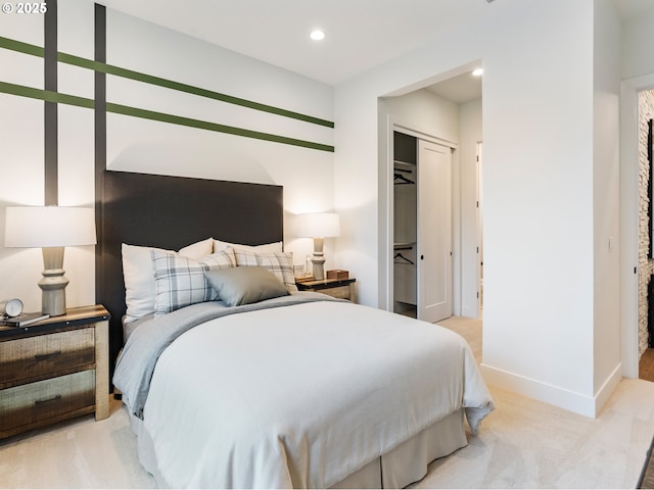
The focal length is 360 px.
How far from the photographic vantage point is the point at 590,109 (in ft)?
7.72

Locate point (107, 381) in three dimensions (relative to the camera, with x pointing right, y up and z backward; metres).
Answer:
(-1.43, -0.89, -2.36)

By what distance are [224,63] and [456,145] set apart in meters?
3.12

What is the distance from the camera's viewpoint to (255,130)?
11.7 ft

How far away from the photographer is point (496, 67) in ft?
9.25

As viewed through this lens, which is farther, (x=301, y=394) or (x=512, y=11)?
(x=512, y=11)

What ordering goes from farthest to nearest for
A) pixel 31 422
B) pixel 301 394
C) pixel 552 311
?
pixel 552 311
pixel 31 422
pixel 301 394

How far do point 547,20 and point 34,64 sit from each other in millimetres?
3568

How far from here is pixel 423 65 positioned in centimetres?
332

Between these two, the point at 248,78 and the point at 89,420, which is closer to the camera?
the point at 89,420

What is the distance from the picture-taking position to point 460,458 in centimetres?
191

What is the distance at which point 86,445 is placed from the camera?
2.06m

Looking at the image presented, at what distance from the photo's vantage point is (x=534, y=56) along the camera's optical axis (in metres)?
2.60

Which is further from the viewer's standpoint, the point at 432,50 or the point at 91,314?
the point at 432,50

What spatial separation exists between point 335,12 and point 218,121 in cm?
137

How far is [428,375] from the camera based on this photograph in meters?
1.74

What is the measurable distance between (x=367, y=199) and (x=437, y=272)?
160cm

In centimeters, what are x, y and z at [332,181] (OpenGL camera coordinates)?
(7, 74, -421)

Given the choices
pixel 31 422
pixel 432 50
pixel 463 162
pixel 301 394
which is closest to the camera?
pixel 301 394

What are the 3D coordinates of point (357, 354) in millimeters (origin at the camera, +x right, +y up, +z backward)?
(136, -497, -1636)

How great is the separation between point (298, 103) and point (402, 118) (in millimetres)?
1152

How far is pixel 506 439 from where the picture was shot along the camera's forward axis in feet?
6.87

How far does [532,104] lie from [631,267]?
1562mm
